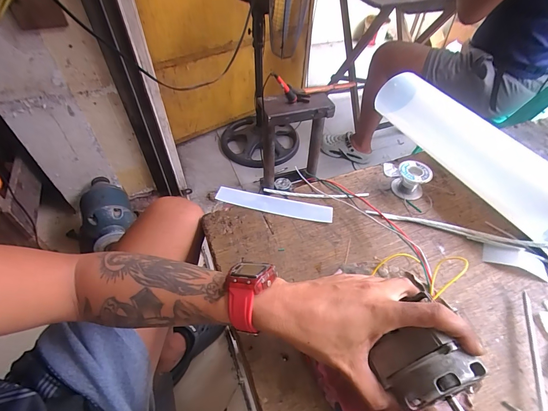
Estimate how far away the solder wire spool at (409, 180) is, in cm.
47.1
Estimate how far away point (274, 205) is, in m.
0.453
